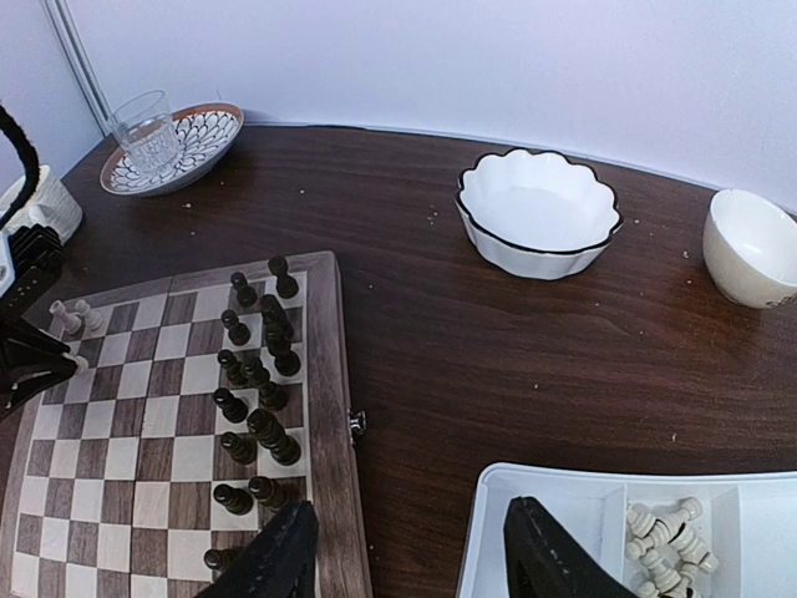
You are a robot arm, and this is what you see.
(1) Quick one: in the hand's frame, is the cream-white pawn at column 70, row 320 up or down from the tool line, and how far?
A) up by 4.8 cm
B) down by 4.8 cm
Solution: B
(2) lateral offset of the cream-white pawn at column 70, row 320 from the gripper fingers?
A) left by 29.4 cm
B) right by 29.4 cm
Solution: A
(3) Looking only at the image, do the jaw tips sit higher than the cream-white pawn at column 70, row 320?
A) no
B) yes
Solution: A
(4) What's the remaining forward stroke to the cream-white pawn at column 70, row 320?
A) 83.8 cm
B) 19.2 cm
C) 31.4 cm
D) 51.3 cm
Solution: B
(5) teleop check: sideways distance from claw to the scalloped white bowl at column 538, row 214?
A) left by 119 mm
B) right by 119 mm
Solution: B
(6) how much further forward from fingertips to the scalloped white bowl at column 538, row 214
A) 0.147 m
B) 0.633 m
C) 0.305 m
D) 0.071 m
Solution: C
